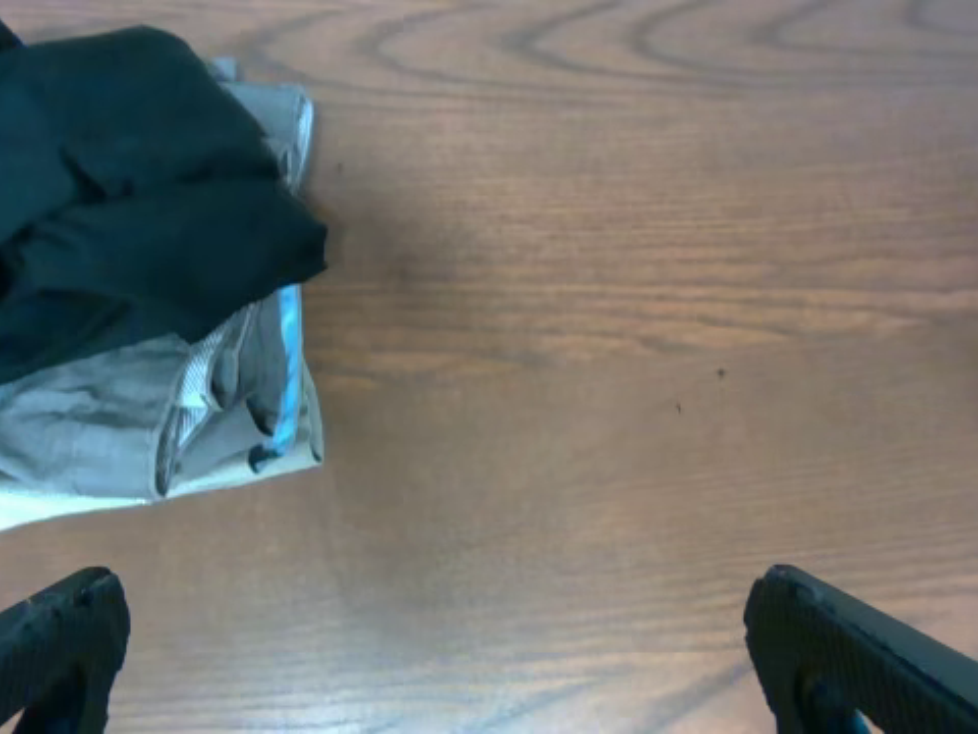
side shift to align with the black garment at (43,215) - left by 16 centimeters
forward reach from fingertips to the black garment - 19 centimeters
